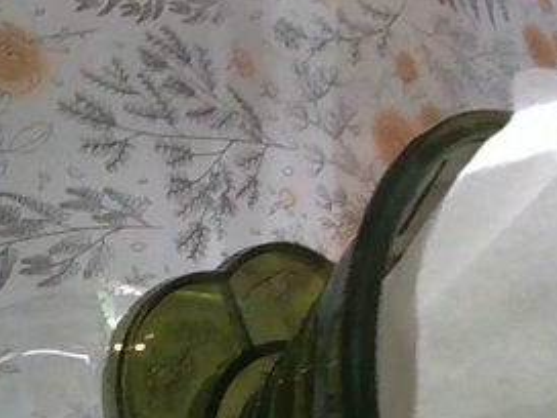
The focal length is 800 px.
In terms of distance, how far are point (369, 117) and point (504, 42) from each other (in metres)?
0.184

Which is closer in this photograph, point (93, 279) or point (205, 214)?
point (93, 279)

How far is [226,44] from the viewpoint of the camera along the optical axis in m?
0.372

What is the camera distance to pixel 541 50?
0.595 m

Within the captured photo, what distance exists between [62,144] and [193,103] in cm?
7.0

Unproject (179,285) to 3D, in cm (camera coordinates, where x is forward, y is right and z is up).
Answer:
(17.5, -2.2, -1.7)

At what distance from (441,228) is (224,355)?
7.5 cm

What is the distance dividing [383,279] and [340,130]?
0.999 ft

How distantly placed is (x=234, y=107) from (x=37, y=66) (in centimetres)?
9.7

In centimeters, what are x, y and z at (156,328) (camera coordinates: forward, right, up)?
(16.6, -2.5, -2.5)

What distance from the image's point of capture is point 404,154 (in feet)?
0.409

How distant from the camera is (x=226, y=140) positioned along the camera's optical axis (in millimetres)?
354

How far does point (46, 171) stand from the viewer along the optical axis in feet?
0.949

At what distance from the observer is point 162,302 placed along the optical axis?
6.67 inches

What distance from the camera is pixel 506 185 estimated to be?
12.5 cm

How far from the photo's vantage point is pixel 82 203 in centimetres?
29.6

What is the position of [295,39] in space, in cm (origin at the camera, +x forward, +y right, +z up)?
(40.7, 0.9, 8.7)

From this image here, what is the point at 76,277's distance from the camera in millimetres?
286
